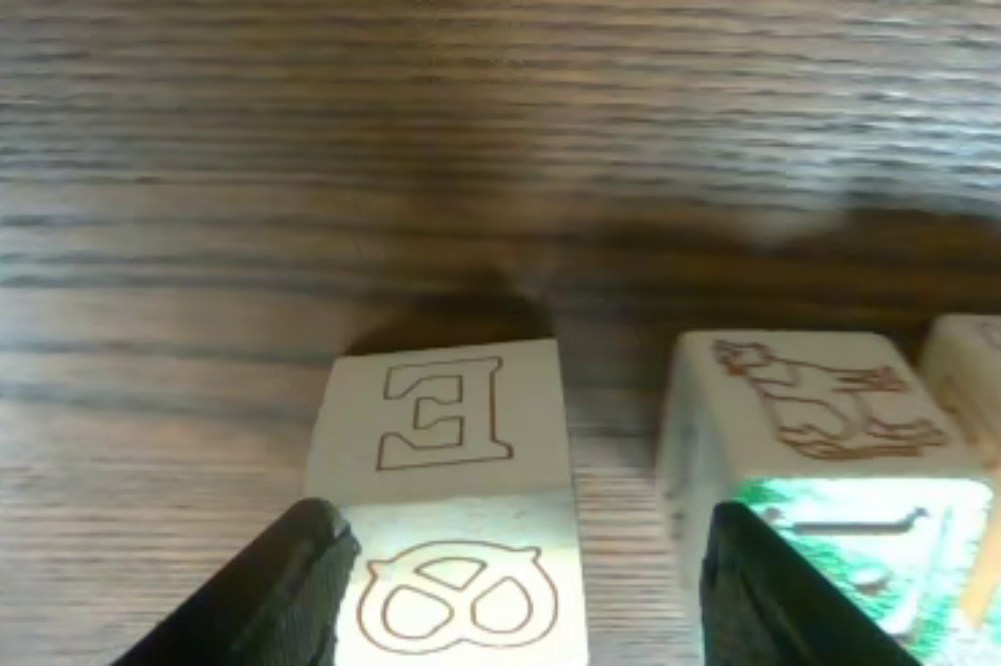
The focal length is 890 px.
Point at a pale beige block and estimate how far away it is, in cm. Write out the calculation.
Pixel: (436, 458)
Edge pixels: (352, 522), (572, 502)
Span in the image = √((572 − 352)² + (522 − 502)²) = 221 px
Physical span ≈ 2.3 cm
Distance = focal length × physical span ÷ span in the image = 890 × 2.3 ÷ 221 = 9.3 cm
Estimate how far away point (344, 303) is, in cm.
11.9
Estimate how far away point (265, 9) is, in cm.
10.3
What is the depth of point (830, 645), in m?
0.063
